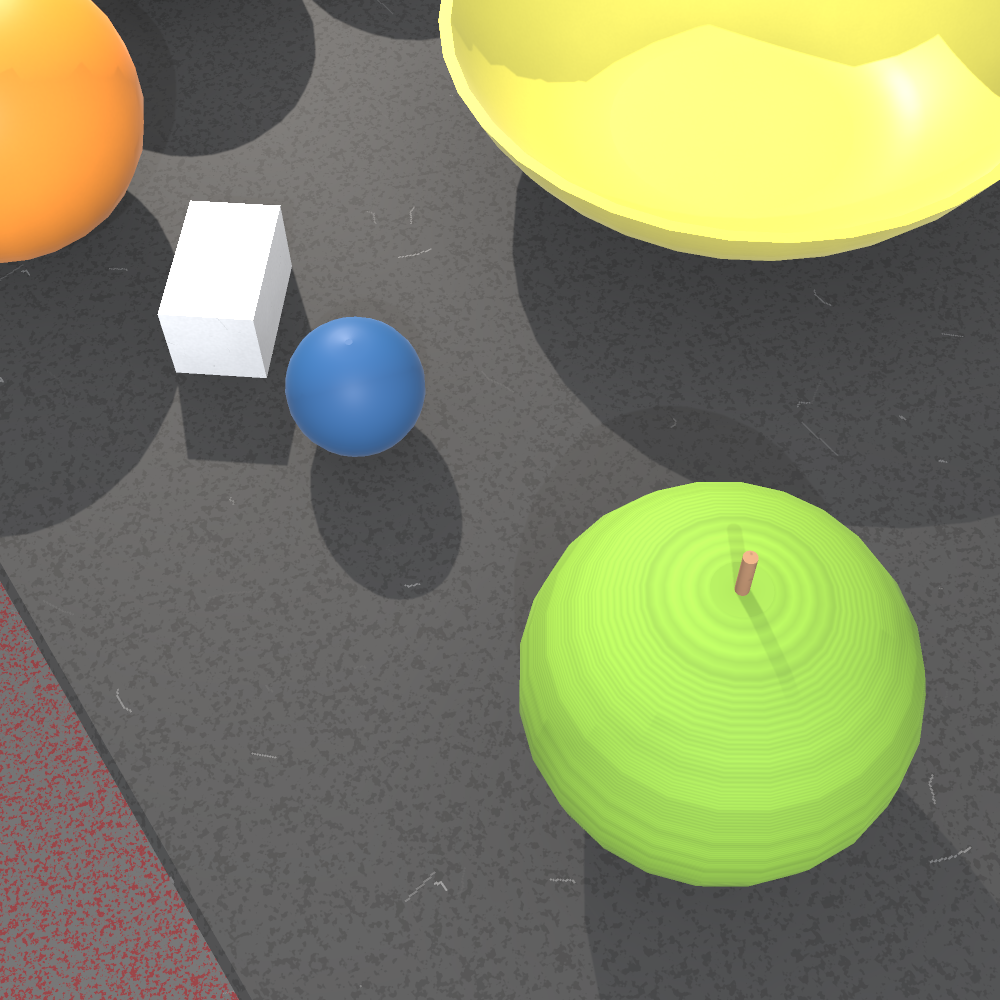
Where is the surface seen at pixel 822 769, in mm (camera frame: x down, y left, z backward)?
(43, -52, -227)

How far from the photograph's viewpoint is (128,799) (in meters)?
0.28

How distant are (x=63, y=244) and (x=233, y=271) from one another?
48mm

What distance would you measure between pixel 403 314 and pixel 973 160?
146 mm

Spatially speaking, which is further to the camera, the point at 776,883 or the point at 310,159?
the point at 310,159

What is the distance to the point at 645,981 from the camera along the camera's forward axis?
0.26 meters

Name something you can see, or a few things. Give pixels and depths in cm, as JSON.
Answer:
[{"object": "bowl", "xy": [739, 113], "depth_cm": 38.6}]

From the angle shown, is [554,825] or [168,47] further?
[168,47]

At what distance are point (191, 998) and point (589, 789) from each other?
3.085 ft

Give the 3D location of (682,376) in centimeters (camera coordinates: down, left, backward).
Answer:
(-3.0, -4.4, -34.2)

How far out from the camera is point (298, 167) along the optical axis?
1.253 ft

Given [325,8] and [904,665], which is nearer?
[904,665]

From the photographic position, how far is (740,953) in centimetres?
26.6

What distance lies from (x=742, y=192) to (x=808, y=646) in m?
0.18

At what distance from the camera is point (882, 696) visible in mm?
232

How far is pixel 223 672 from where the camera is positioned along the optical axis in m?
0.30

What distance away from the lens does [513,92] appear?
14.66 inches

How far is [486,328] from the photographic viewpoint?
350 millimetres
